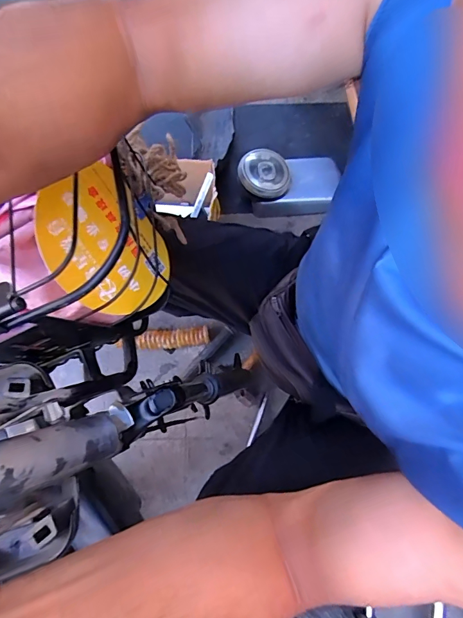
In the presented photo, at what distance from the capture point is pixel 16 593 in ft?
0.809

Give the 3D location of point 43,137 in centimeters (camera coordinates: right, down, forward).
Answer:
(-11.3, -10.3, 23.8)

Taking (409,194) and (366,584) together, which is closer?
(409,194)

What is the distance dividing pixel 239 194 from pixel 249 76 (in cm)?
93.5

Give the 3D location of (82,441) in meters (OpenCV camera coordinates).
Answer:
(-0.137, 0.122, 0.373)

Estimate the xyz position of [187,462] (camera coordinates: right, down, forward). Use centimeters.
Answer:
(-10.2, 36.2, 95.0)

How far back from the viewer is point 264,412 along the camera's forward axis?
0.952 metres

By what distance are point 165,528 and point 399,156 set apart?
316 millimetres

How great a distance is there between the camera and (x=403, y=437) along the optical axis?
26.5 centimetres

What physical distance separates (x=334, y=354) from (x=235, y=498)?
16.1 cm

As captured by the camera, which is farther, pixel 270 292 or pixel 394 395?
pixel 270 292

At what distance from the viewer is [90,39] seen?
0.243m

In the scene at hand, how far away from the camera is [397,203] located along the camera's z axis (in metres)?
0.237

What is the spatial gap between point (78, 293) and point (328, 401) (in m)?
0.359

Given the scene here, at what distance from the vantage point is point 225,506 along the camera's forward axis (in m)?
0.349

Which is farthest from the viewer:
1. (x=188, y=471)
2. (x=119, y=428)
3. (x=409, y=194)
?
(x=188, y=471)

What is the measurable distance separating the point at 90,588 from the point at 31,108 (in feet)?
0.974

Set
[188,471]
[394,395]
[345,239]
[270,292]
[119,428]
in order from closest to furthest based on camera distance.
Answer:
[394,395], [345,239], [119,428], [270,292], [188,471]

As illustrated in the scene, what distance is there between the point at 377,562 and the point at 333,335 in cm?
16.9

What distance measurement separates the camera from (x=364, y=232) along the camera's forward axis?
0.881 feet

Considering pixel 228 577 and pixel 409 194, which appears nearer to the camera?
pixel 409 194

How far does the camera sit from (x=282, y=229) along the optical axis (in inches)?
44.46

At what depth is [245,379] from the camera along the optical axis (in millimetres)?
697
